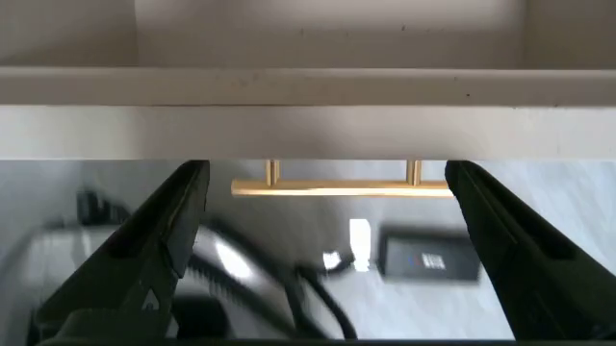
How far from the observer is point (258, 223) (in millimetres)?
623

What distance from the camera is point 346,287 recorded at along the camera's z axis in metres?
0.65

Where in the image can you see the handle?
(342, 188)

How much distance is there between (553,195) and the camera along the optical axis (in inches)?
23.96

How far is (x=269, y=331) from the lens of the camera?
40.9 cm

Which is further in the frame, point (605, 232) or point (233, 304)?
point (605, 232)

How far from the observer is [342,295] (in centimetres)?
65.4

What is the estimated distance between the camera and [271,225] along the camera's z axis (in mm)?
618

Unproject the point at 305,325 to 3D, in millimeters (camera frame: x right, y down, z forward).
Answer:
(-1, 213, 430)

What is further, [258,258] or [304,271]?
[304,271]

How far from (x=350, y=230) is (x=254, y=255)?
9.82 inches

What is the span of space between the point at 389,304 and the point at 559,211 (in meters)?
0.39

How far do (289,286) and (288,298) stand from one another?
1.5cm

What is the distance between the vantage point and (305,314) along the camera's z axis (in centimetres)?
43.7

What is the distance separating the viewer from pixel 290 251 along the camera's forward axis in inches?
24.95

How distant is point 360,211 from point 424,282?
0.21 metres

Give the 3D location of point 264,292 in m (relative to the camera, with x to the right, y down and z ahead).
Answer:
(-0.056, 0.161, 0.415)
